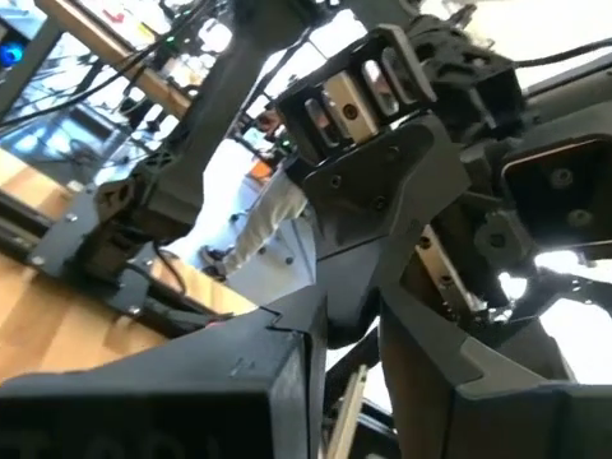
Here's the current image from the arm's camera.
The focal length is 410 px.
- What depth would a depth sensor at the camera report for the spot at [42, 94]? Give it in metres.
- ~2.09 m
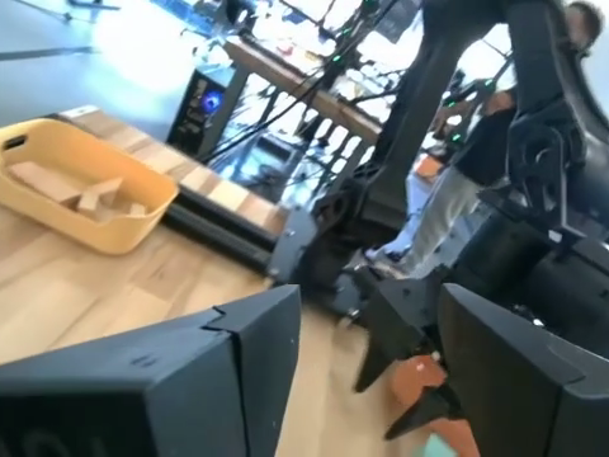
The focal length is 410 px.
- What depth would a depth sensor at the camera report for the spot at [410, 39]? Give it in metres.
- ~2.99 m
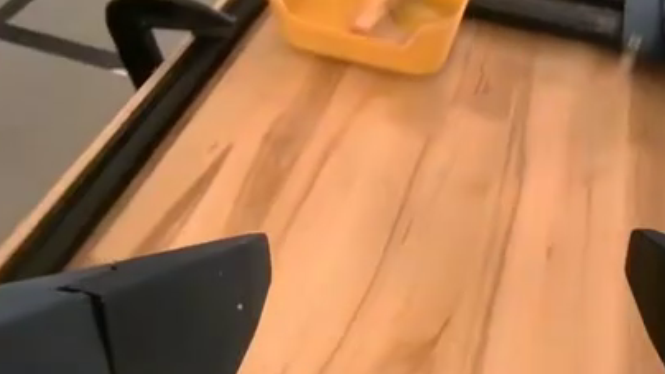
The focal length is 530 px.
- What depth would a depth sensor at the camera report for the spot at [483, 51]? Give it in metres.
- ~0.43 m
